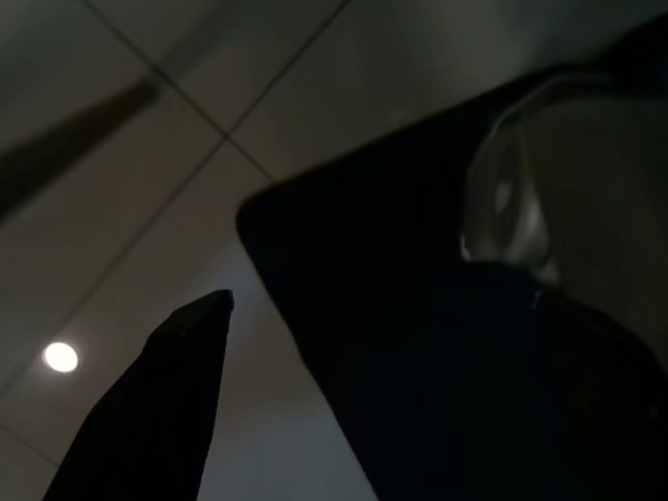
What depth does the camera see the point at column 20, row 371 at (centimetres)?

75

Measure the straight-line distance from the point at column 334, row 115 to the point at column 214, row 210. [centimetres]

19

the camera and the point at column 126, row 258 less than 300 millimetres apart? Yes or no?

No

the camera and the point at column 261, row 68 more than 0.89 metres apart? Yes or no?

No

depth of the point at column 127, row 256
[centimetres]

67

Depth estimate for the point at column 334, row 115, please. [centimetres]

59

